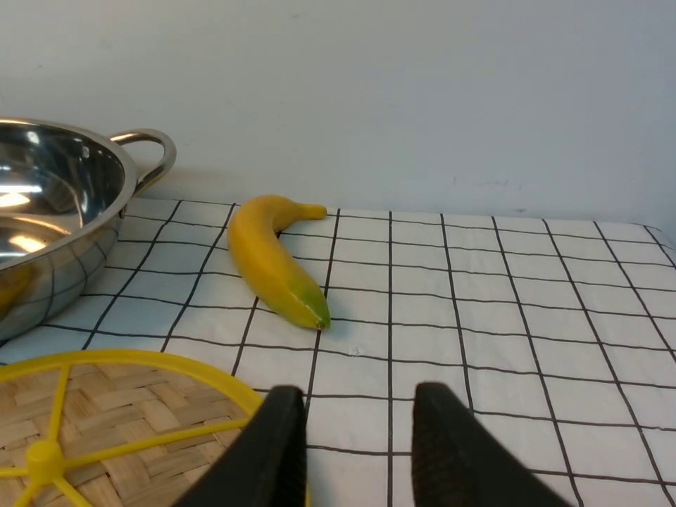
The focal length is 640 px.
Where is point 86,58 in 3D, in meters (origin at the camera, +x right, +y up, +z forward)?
(-0.210, 0.163, 0.540)

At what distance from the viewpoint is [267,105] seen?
563 mm

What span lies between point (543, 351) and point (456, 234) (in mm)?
173

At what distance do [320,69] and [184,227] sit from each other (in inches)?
7.00

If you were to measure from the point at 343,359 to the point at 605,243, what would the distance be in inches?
12.36

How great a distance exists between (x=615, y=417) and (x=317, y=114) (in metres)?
0.343

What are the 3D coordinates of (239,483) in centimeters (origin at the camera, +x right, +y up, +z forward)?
(-1.3, -3.0, 8.2)

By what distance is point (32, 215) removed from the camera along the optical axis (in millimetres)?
526

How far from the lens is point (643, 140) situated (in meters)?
0.584

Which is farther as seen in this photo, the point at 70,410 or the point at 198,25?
the point at 198,25

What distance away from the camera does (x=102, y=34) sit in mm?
531

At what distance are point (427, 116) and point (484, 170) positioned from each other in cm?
7.7

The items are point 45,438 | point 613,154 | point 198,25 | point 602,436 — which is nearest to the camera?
point 45,438

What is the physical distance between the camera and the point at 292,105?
0.563 metres

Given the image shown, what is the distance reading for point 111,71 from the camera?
1.792 feet

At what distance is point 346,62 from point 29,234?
29.5cm

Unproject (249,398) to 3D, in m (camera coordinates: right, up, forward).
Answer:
(-0.048, -0.079, 0.349)

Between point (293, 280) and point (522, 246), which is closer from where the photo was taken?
point (293, 280)

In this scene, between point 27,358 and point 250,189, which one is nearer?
point 27,358

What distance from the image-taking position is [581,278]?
528 mm

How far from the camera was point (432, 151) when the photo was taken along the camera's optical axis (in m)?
0.588

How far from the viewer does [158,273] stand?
484 millimetres

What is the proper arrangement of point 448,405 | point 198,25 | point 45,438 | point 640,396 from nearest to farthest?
point 448,405 → point 45,438 → point 640,396 → point 198,25
